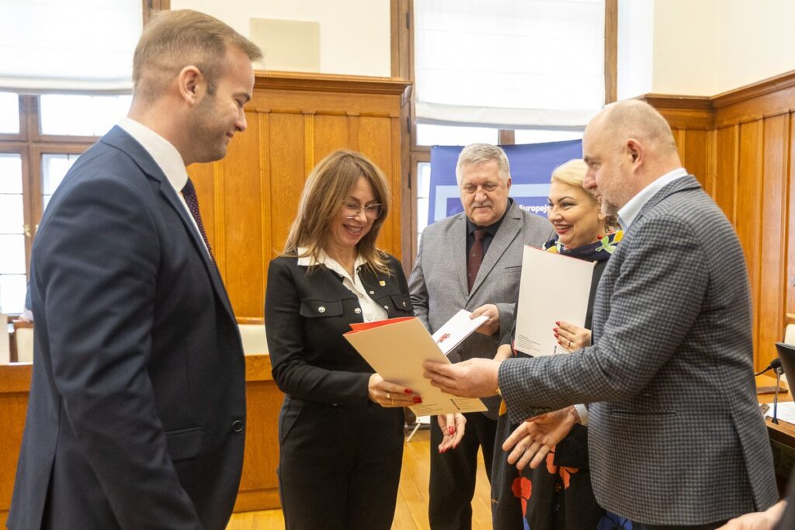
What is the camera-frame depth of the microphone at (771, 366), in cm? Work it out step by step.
Edge pixels: (755, 373), (782, 371)
Actual span across the line of sight ≈ 8.3 cm
Apparent span = √((782 - 755)² + (373 - 371)²) = 27 px
Focal length ≈ 620 px
Distance = focal length · actual span / apparent span = 620 · 8.3 / 27 = 190.6 cm
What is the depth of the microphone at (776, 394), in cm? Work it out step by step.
Edge pixels: (777, 367), (776, 423)
Actual span across the line of sight ≈ 18.3 cm
Apparent span = √((777 - 776)² + (423 - 367)²) = 56 px
Distance = focal length · actual span / apparent span = 620 · 18.3 / 56 = 202.6 cm
